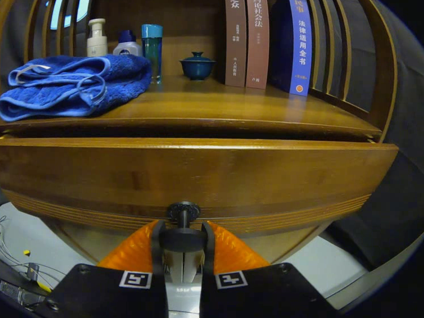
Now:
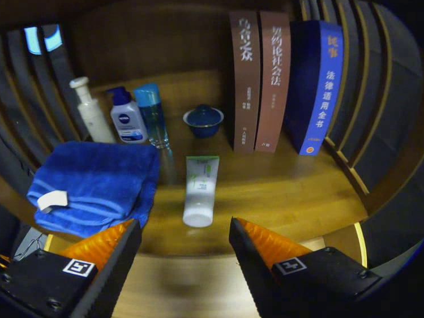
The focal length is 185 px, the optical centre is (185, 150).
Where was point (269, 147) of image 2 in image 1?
[259, 82]
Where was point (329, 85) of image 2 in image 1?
[302, 30]
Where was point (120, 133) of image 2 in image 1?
hidden
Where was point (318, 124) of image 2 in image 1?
[301, 61]
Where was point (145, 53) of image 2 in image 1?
[154, 19]
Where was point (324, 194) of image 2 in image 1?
[323, 109]
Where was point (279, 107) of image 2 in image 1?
[263, 44]
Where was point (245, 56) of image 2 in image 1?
[234, 5]
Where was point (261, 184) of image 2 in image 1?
[255, 96]
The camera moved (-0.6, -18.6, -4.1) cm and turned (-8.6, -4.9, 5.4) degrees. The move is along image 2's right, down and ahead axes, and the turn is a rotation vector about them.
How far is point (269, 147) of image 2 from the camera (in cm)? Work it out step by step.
Match in image 1: (259, 82)
Lens distortion: too large to triangulate
Estimated depth ≈ 29.7 cm
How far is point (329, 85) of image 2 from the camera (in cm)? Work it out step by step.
Match in image 1: (302, 30)
Lens distortion: too large to triangulate
Estimated depth ≈ 18.7 cm
